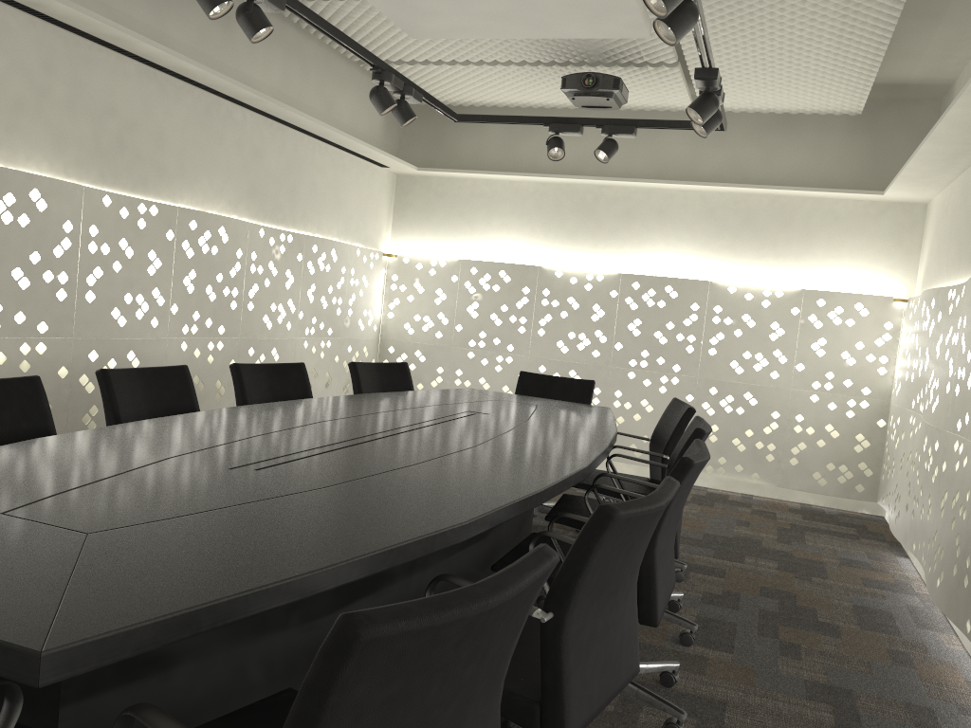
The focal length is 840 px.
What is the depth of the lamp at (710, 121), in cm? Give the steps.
Edges: (706, 92), (706, 138)
Actual size: about 19.1 cm
Size in the image = 138 - 92 = 46 px
Distance from the camera = focal length * actual size / size in the image = 840 * 19.1 / 46 = 348.8 cm
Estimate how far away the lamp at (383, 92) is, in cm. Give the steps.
Edges: (384, 70), (384, 115)
Actual size: about 20.2 cm
Size in the image = 115 - 70 = 45 px
Distance from the camera = focal length * actual size / size in the image = 840 * 20.2 / 45 = 377.1 cm
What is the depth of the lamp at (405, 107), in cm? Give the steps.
Edges: (416, 90), (399, 124)
Actual size: about 18.1 cm
Size in the image = sqrt((416 - 399)^2 + (124 - 90)^2) = 38 px
Distance from the camera = focal length * actual size / size in the image = 840 * 18.1 / 38 = 400.1 cm
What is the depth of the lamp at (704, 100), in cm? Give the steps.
Edges: (712, 67), (700, 124)
Actual size: about 22.9 cm
Size in the image = sqrt((712 - 700)^2 + (124 - 67)^2) = 58 px
Distance from the camera = focal length * actual size / size in the image = 840 * 22.9 / 58 = 331.7 cm
